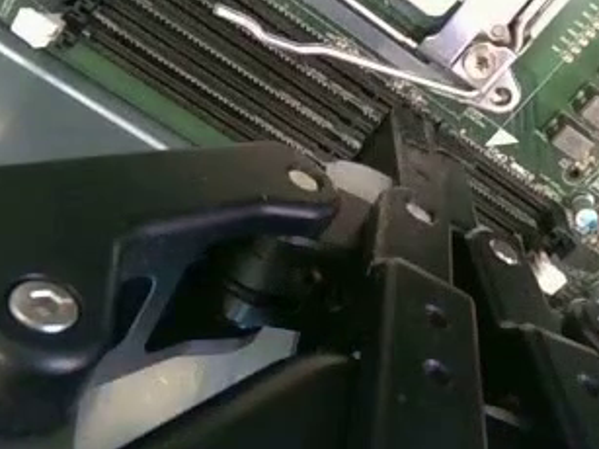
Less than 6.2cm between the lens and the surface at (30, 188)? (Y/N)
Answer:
N
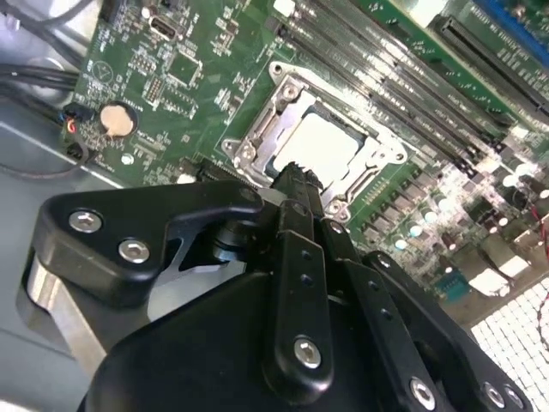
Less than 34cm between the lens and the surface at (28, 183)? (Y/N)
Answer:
Y
